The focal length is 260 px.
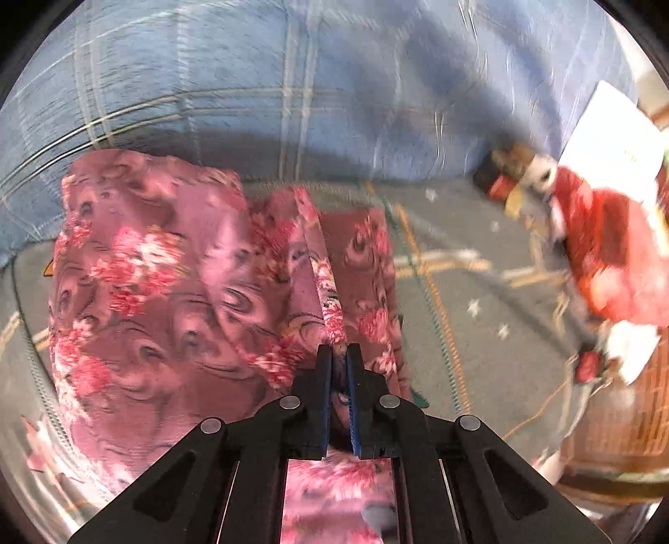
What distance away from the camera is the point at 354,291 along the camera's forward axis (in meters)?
0.152

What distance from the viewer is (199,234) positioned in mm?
133

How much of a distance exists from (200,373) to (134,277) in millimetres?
69

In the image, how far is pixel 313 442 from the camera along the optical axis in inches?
2.50

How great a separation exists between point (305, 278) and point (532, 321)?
0.709 feet

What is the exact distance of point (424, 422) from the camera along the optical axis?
6.4 cm

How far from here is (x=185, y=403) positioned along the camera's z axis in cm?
10.5

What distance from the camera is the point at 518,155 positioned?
0.741 feet

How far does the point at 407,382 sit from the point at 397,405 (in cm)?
7.7

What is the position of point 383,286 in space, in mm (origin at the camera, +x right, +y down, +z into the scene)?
(29, 2, 157)

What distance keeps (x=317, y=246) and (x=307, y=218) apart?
0.020m

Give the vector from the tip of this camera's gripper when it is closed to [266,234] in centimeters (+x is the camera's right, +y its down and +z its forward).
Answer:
(-4.4, -6.4, 2.5)

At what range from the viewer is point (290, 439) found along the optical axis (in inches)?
2.52

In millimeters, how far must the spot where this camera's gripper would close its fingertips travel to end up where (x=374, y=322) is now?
30

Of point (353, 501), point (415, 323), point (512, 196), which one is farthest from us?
point (512, 196)

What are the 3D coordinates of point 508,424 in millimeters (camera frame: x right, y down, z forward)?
(148, 123, 160)

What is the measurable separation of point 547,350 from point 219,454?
0.288 metres

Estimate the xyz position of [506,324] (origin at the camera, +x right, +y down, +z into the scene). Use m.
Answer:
(0.141, 0.036, 0.179)

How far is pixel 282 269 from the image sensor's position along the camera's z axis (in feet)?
0.469

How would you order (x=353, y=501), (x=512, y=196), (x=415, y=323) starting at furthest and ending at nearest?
(x=512, y=196) > (x=415, y=323) > (x=353, y=501)

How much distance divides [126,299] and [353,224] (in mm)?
154

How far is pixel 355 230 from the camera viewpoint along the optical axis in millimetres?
169

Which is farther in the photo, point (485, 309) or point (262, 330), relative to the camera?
point (485, 309)

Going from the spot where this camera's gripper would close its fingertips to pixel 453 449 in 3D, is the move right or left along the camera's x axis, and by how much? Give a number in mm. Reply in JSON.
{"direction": "right", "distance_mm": 34}

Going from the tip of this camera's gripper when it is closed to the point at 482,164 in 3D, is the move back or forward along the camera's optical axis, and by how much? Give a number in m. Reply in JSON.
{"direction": "forward", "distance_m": 0.109}

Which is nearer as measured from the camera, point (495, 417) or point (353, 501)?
point (353, 501)

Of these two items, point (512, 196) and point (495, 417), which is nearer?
point (495, 417)
